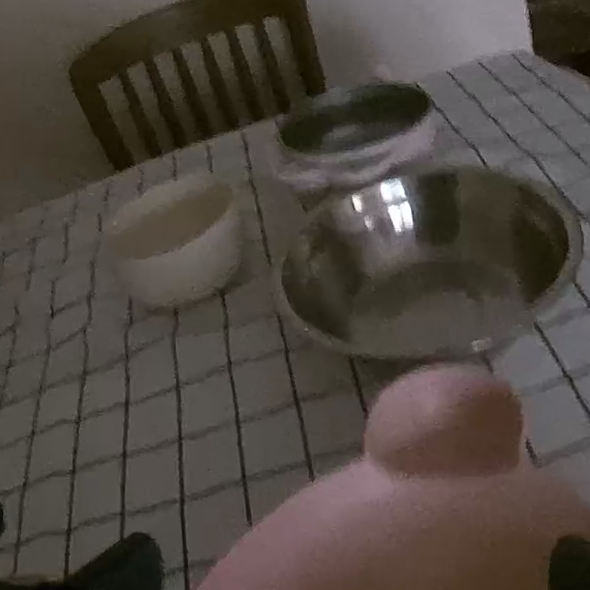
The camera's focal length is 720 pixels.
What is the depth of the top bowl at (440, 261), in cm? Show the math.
Actual size ≈ 18.4 cm
Edge pixels: (277, 273), (581, 256)
Size in pixels = √((581 - 277)² + (273 - 256)²) = 304 px
Depth = focal length · actual size / size in pixels = 720 · 18.4 / 304 = 43.6 cm
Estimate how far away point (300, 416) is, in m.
0.419
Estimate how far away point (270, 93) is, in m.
1.294
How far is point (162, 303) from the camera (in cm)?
51.0
